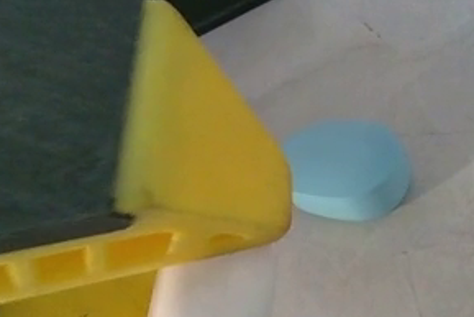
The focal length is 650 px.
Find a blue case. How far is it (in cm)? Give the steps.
Pixel: (345, 168)
Edge pixels: (346, 120), (346, 220)
Apparent size = 220 − 120 = 100 px
Actual size ≈ 4.4 cm
Depth = focal length × actual size ÷ apparent size = 650 × 4.4 ÷ 100 = 28.6 cm
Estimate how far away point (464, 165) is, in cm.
27.0
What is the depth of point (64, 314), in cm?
15.4
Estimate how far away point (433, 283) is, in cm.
25.2
